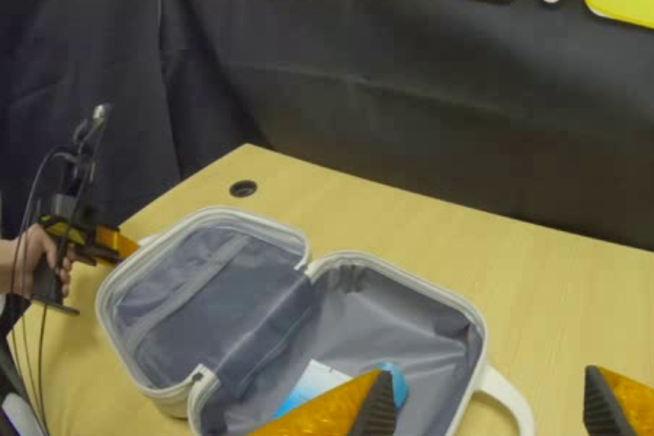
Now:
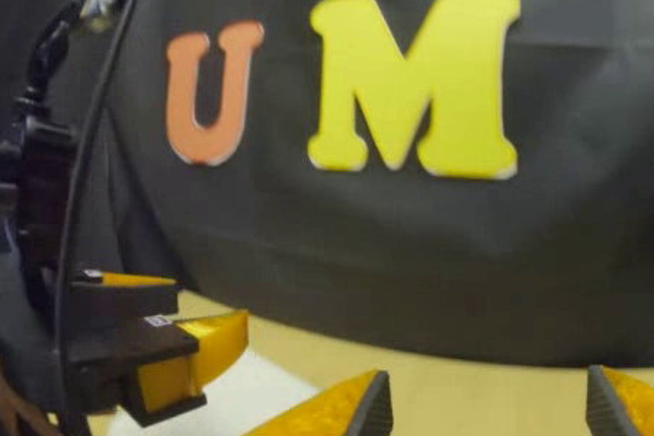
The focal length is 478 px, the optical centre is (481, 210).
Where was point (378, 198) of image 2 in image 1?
[525, 36]
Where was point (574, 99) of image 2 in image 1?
out of view
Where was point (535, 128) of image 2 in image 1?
out of view
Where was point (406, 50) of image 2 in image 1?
out of view
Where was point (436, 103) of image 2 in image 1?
out of view
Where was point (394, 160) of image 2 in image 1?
out of view
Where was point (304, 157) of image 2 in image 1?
out of view
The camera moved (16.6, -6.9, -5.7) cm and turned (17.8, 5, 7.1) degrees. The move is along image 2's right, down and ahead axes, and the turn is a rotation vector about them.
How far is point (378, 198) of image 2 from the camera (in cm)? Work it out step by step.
Match in image 1: (525, 36)
Lens distortion: too large to triangulate
Estimated depth: about 81.3 cm
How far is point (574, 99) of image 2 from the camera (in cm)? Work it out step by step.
Match in image 1: out of view, so can't triangulate
Estimated depth: about 71.9 cm
